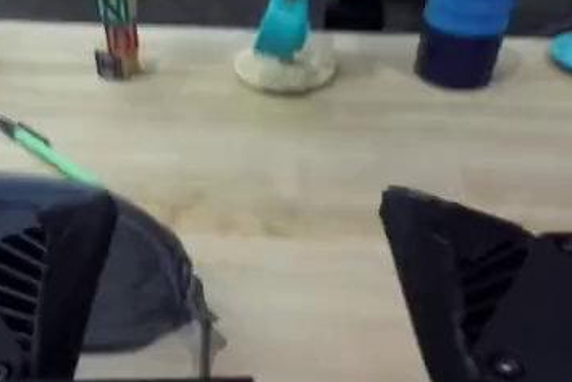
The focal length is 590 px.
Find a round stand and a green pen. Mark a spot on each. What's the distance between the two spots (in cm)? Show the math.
Round stand: at (296, 78), depth: about 55.4 cm
Green pen: at (16, 130), depth: about 49.8 cm
Offset in the image plane: about 24.6 cm
Depth offset = 55.4 - 49.8 = 5.6 cm
Straight-line distance = sqrt(offset in the image plane^2 + depth offset^2) = sqrt(24.6^2 + 5.6^2) = 25.2 cm
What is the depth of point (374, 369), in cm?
33.0
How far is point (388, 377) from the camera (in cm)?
32.7
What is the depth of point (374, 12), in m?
1.479
